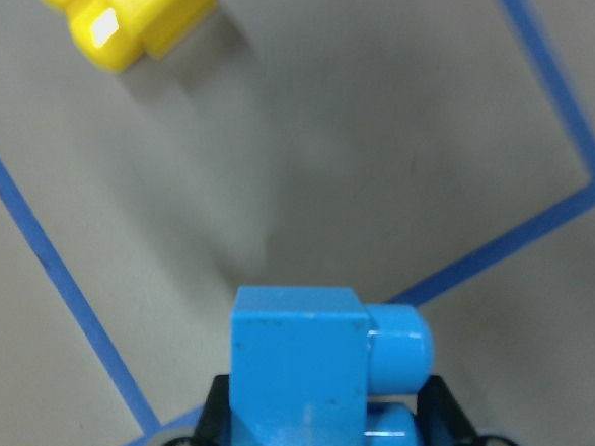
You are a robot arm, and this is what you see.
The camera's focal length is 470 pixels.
Which is farther out, the surface at (x=544, y=244) or the surface at (x=422, y=424)?
the surface at (x=544, y=244)
Quick one: depth of the surface at (x=23, y=304)? Roughly is fine. Spell it out.
twenty-three centimetres
Using depth, how far is the surface at (x=422, y=424) from the surface at (x=23, y=304)? Roughly is fine. Spell it out.
nineteen centimetres
Depth of the surface at (x=475, y=105) from the viewer? Roughly is fine. Spell it out.
twenty-one centimetres
i need the depth for the surface at (x=503, y=311)
Roughly is fine. Spell it out.
twenty-two centimetres
